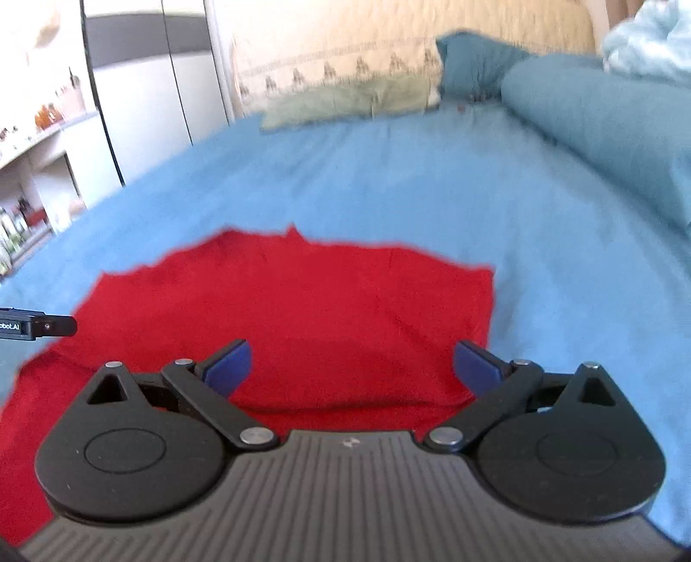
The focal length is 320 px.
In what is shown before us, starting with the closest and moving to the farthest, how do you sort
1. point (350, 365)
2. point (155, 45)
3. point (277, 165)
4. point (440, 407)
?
point (440, 407), point (350, 365), point (277, 165), point (155, 45)

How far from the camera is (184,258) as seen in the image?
1.036 ft

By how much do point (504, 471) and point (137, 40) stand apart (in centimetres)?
166.2

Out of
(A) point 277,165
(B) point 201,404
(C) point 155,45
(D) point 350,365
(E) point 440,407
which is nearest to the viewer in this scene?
(B) point 201,404

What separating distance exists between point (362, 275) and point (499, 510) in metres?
0.212

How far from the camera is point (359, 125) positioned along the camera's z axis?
2.783ft

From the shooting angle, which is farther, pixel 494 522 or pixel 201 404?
pixel 201 404

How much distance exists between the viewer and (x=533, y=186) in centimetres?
36.0

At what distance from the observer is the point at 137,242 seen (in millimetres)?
393

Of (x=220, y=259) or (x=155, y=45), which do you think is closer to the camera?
(x=220, y=259)

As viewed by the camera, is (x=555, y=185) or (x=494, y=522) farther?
(x=555, y=185)

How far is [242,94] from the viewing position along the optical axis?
1.326 meters

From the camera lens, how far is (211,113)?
1.480 meters

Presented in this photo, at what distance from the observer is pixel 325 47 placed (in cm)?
118.7

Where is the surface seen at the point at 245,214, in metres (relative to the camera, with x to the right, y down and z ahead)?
(-0.141, -0.078, 0.404)

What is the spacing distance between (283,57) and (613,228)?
1488mm

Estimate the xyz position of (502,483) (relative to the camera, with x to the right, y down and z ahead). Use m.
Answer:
(0.026, 0.036, 0.042)

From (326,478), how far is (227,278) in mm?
250

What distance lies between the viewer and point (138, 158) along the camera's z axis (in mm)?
1018

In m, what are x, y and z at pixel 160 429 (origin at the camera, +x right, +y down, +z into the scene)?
(-0.040, 0.033, 0.053)

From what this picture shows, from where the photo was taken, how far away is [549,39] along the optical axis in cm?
98.2

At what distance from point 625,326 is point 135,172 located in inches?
55.51

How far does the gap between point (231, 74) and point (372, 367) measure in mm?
1663
